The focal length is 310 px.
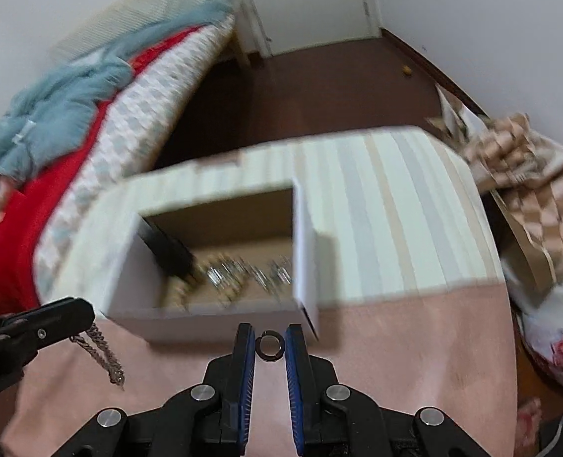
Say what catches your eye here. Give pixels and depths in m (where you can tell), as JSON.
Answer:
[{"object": "small dark ring", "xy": [270, 345]}, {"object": "bed", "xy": [73, 136], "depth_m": 0.598}, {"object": "pink cloth", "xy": [410, 364], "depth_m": 0.208}]

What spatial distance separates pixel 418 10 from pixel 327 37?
936 mm

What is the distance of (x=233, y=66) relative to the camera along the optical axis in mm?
2144

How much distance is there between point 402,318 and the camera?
23.5cm

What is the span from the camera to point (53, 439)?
8.40 inches

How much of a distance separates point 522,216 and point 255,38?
84.83 inches

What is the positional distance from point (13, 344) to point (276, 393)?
0.638 feet

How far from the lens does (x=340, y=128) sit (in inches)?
48.40

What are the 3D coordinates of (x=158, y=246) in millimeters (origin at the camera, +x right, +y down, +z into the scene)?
(-115, 15, 271)

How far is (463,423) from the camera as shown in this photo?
0.17m

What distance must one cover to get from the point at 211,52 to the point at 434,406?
1.44 m

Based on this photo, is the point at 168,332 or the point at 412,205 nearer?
the point at 168,332

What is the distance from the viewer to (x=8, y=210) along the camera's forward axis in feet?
1.74

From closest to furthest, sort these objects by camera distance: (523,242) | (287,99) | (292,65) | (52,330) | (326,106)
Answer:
1. (52,330)
2. (523,242)
3. (326,106)
4. (287,99)
5. (292,65)

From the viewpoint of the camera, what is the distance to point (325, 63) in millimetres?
1752

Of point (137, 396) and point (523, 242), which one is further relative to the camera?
point (523, 242)

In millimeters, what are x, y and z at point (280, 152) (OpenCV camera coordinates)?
(-2, -107, 422)

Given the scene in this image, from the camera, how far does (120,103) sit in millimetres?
745
